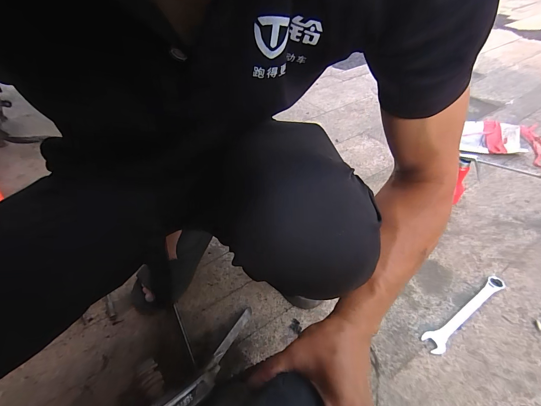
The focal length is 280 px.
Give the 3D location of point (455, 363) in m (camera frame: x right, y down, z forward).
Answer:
(0.336, 0.293, 0.510)

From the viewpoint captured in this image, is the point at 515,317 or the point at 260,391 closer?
the point at 260,391

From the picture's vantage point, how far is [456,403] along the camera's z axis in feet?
1.53

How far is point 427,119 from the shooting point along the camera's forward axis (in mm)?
262

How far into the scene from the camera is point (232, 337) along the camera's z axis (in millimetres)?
518

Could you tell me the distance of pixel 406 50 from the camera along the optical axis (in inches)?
8.68

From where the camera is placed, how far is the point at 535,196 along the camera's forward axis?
0.79 m

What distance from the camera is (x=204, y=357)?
514 mm

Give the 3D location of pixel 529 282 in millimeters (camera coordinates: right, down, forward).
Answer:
(561, 174, 616)

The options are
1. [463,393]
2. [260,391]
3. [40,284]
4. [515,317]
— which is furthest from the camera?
[515,317]

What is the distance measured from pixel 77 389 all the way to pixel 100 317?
0.422 feet

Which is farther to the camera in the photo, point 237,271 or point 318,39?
point 237,271

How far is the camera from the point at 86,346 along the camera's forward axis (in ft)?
1.76

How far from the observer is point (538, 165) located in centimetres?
88.4

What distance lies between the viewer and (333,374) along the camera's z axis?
9.57 inches

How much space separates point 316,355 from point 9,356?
0.36 meters

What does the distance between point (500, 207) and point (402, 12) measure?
825 mm

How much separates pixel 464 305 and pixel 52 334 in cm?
71.9

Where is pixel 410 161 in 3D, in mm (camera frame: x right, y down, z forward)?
(148, -43, 302)

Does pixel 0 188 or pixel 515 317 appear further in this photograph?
pixel 0 188

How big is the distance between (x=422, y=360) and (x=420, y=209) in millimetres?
365

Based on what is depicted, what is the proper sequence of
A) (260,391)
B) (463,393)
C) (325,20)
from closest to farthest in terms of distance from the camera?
(325,20) < (260,391) < (463,393)

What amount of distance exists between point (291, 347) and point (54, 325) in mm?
318
